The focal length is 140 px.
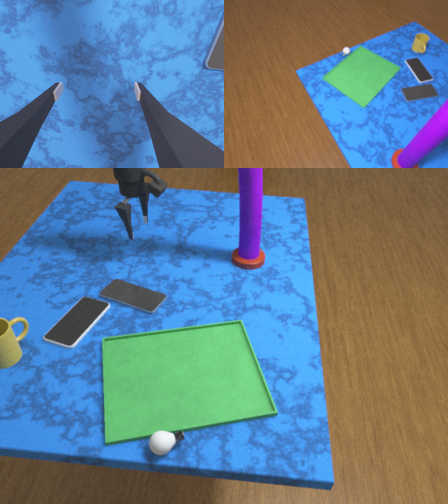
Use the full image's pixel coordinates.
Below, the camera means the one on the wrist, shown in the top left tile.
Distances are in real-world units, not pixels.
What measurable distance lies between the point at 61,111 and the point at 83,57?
109mm

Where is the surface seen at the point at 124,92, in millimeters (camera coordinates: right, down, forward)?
(19, 13, 223)

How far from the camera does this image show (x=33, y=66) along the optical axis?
21.0 centimetres

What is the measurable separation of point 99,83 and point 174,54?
0.382 ft

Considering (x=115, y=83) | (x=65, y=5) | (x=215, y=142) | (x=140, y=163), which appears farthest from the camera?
(x=140, y=163)

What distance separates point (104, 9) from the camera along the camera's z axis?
0.171m

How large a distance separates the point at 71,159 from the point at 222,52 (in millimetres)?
336

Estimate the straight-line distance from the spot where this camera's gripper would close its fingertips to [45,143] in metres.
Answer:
0.224

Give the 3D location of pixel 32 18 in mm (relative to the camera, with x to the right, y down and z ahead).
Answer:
(-102, -84, 179)

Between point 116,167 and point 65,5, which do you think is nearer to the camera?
point 65,5

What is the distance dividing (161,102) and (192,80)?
5.6cm

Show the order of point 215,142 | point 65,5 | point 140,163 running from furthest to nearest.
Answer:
point 140,163, point 215,142, point 65,5

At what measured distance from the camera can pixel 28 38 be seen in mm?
191

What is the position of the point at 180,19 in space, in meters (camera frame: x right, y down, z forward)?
(0.084, -0.080, 0.172)

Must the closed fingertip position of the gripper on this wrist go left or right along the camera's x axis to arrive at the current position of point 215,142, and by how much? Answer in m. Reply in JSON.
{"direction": "right", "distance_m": 0.210}

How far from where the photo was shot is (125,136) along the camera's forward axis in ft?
0.880

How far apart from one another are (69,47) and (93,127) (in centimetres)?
15.0

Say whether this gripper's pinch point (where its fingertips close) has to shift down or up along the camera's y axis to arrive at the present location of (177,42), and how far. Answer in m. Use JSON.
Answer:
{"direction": "up", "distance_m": 0.058}

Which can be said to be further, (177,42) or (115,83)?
(115,83)

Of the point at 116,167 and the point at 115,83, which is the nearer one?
the point at 115,83

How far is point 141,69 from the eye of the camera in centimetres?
20.4

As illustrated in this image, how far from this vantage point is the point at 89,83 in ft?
0.716

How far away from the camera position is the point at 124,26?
17.9cm

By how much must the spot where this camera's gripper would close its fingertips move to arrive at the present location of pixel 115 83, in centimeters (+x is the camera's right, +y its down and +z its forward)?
(1.9, -0.2, 7.3)

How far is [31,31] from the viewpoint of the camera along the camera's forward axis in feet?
0.612

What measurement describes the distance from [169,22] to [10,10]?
0.201 m

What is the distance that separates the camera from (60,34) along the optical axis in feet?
0.612
